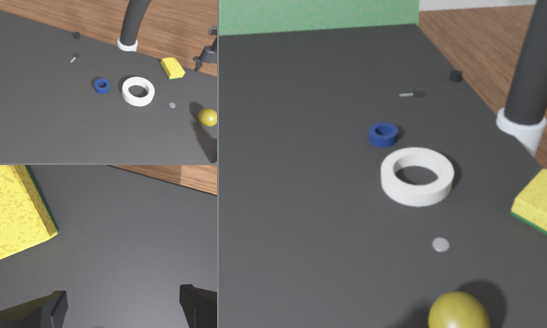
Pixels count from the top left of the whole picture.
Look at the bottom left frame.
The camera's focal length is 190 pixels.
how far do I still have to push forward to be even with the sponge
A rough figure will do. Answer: 43 mm
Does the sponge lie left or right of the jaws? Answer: left
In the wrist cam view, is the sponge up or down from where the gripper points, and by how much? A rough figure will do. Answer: up by 49 mm
